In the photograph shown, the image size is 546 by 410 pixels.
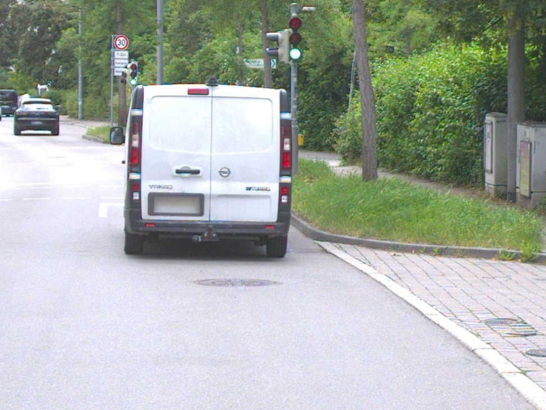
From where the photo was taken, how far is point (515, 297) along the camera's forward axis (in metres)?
17.2

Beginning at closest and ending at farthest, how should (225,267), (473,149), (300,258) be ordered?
(225,267) < (300,258) < (473,149)

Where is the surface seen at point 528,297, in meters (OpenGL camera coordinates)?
(2.27, -0.82, -17.16)

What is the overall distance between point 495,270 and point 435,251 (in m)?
2.51

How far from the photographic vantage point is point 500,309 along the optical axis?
1607cm

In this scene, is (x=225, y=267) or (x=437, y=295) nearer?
(x=437, y=295)

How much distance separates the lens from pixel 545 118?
3151cm

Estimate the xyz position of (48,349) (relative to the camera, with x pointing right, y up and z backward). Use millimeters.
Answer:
(-1499, -960, -12903)

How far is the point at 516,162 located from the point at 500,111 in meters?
1.32

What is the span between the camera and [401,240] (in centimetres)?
2314

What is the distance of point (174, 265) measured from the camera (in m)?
19.9

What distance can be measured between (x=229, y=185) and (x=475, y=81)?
1731cm

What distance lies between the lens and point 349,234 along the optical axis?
24.5 metres

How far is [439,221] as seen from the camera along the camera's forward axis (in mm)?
22860

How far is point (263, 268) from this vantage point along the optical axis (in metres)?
20.0

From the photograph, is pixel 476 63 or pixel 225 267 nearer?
pixel 225 267

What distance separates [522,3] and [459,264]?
10.7 meters

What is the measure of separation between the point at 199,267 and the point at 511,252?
395 centimetres

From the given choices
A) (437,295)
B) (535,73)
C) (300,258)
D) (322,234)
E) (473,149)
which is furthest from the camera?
(473,149)

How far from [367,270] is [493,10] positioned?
1306cm

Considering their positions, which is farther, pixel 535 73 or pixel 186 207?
pixel 535 73

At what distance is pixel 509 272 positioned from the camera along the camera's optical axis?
19.8 metres

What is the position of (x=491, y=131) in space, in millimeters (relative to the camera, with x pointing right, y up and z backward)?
(4095, 1366, -36120)
